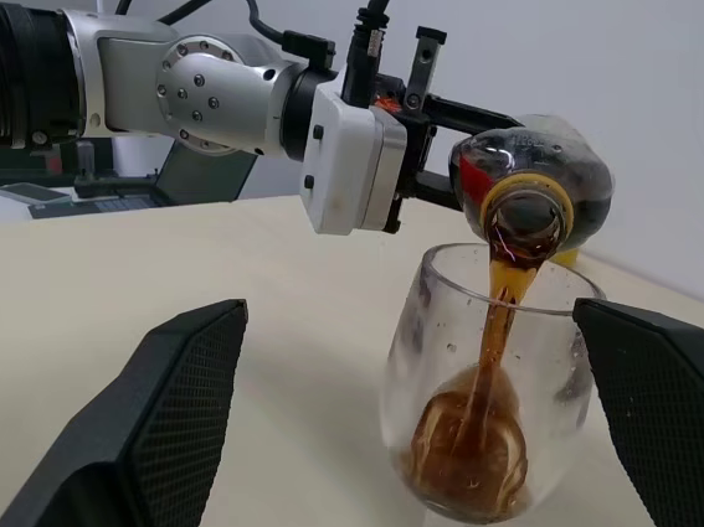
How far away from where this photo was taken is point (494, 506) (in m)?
0.166

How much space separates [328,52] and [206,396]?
0.203 m

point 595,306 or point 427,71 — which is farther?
point 427,71

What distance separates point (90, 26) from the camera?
0.230 meters

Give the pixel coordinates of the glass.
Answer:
[492, 378]

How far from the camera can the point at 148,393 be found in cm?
6.4

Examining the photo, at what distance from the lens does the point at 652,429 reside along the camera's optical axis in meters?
0.075

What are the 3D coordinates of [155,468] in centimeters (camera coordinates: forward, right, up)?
(6.2, -2.5, -2.6)

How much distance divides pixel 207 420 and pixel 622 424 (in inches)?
2.80

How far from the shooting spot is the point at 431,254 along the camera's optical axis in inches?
6.57

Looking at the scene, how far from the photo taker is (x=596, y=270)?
664 mm

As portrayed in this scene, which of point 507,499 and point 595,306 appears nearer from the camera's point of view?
point 595,306

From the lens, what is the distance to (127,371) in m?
0.069

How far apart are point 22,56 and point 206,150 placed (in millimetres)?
87

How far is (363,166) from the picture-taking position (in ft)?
0.642

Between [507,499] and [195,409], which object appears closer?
[195,409]

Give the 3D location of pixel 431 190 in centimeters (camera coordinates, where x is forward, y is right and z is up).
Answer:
(22.0, 3.5, 3.3)
